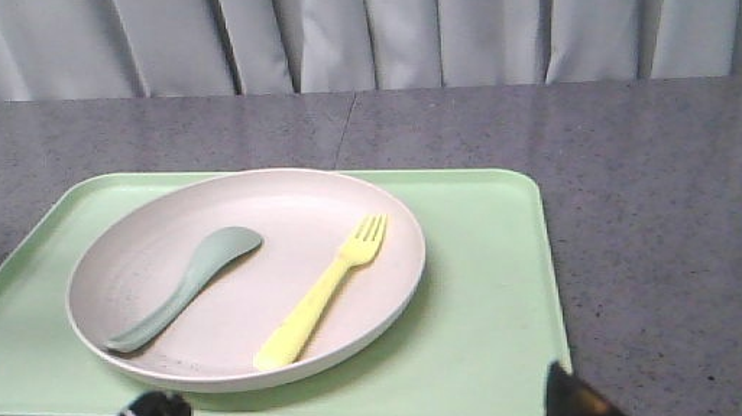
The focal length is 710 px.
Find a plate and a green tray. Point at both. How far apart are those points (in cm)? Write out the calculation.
Plate: pixel (304, 210), depth ≈ 53.6 cm
Green tray: pixel (456, 371), depth ≈ 39.6 cm
Offset in the image plane ≈ 13.4 cm
Depth offset = 53.6 - 39.6 = 14.0 cm
Distance = √(offset in the image plane² + depth offset²) = √(13.4² + 14.0²) = 19.4 cm
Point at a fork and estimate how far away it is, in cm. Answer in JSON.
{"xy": [359, 249], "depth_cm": 49.0}
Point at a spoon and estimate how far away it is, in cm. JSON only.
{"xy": [227, 244], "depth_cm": 49.3}
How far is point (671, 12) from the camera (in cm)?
67.2
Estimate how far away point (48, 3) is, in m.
0.75
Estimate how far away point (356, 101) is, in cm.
73.5
